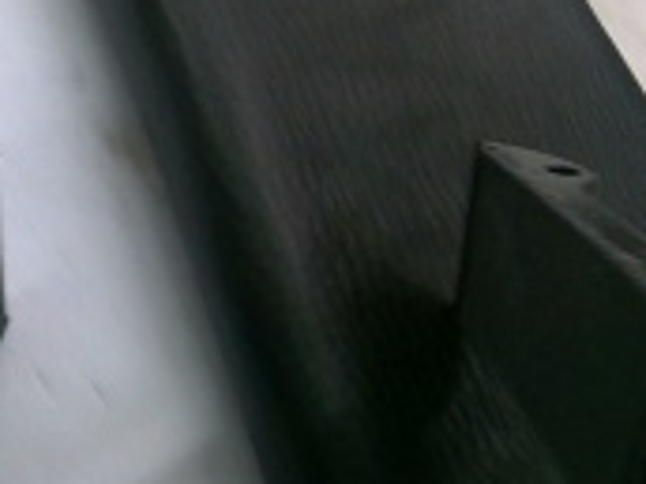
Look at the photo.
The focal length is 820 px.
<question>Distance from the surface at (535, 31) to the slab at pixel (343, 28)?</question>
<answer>roughly 5.4 cm</answer>
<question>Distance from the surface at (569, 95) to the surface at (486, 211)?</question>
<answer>roughly 8.2 cm</answer>
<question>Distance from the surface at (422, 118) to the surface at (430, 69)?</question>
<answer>roughly 1.6 cm</answer>
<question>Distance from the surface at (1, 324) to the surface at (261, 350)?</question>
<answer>roughly 3.4 cm</answer>
